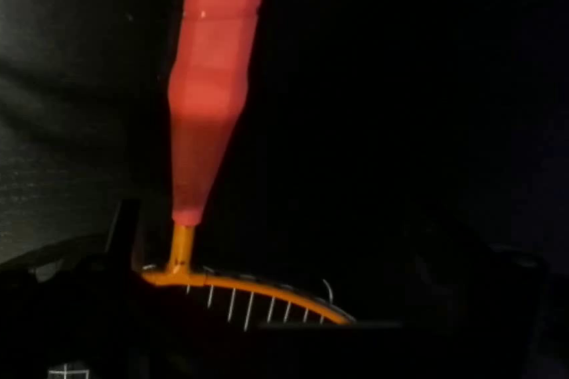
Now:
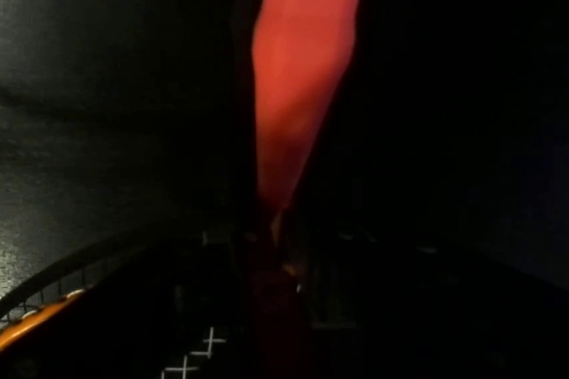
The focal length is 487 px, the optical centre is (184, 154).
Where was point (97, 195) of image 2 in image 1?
[55, 254]
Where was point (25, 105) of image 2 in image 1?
out of view
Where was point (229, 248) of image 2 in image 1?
on the gripper
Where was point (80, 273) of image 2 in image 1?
hidden
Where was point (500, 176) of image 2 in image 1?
[399, 211]
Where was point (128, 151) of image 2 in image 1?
[76, 216]
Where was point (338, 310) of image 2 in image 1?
on the gripper
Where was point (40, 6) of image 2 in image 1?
out of view
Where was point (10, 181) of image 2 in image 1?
out of view
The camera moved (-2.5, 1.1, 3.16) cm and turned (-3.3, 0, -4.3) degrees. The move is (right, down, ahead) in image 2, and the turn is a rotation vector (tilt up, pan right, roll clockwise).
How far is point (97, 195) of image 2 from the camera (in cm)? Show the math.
In image 1: (55, 254)
Lens distortion: small
Without the rotation = (55, 254) rotated by (3.3, 0, 4.3) degrees = (50, 215)
Shift in x = 50 - 97 = -47 px
Pixels from centre = 50 - 184 = -134 px
Depth = (focal length * move right - pixels from centre * move ahead) / shift = (487 * (-2.5) - (-134) * 3.16) / (-47) = (-1217.5 - (-423.44)) / (-47) = -794.06 / (-47) = 16.9 cm
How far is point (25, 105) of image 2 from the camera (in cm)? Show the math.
In image 1: out of view, so can't triangulate
Depth: about 15.0 cm
